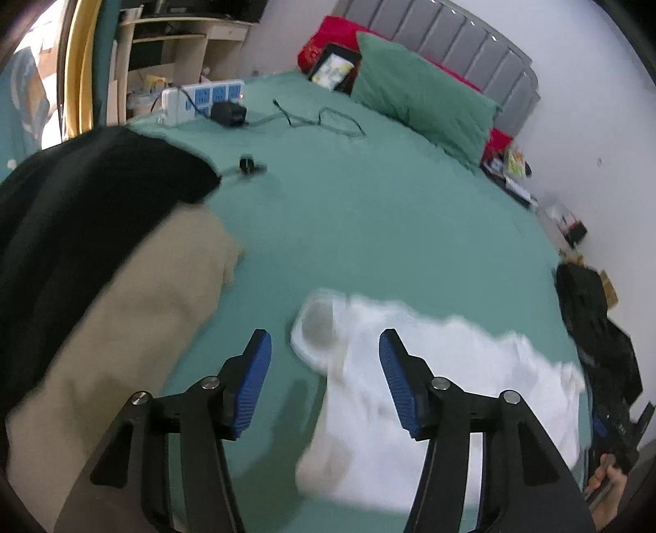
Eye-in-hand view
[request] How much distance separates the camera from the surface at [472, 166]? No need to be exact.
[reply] 88 cm.
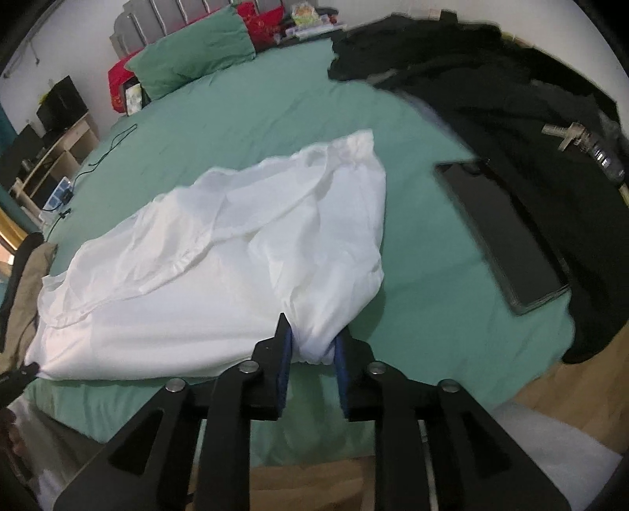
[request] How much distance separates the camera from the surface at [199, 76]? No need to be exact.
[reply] 81 cm.
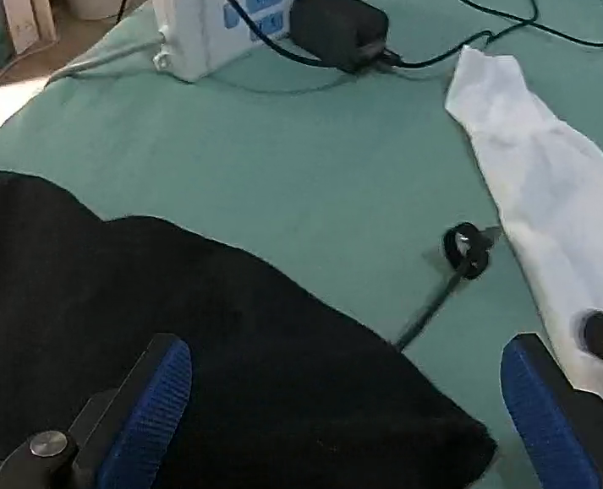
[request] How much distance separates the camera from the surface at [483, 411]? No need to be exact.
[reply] 21 cm.
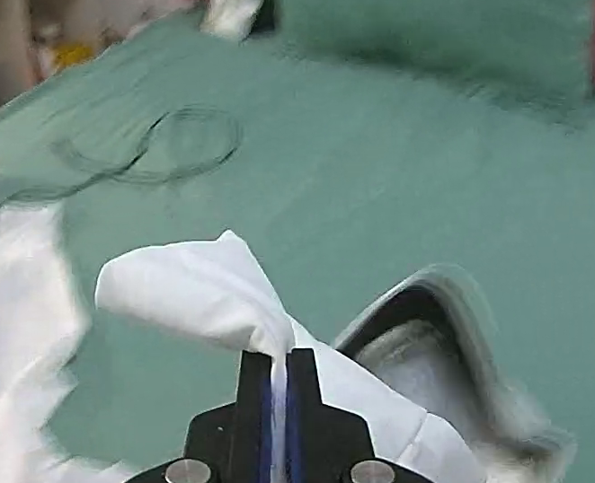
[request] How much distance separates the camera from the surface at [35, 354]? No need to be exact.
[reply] 44 cm.
